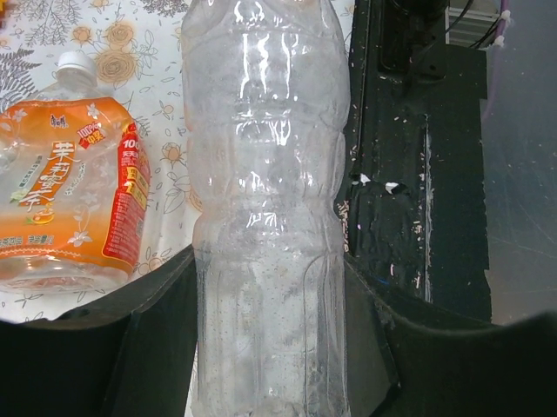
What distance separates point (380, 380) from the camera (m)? Approximately 0.079 m.
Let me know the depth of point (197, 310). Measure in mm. Approximately 124 mm.
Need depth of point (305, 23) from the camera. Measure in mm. Approximately 100 mm.
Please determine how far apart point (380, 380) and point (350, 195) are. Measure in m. Approximately 0.253 m.
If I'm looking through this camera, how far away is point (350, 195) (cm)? Approximately 32.1 cm.
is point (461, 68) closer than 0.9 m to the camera Yes.
